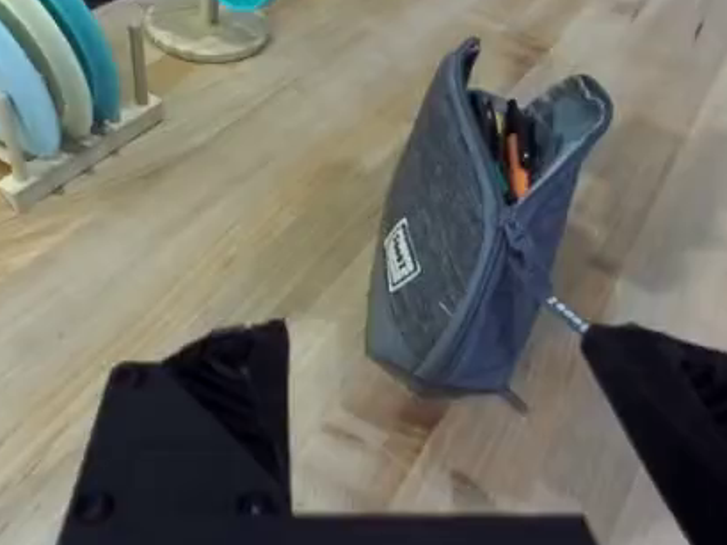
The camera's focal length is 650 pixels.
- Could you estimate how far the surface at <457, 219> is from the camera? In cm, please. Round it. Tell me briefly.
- Roughly 31 centimetres.
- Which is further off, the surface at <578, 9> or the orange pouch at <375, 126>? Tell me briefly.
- I can't spot any orange pouch.
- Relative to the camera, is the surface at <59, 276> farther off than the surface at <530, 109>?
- no
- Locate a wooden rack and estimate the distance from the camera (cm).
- <68, 171>, 38 centimetres
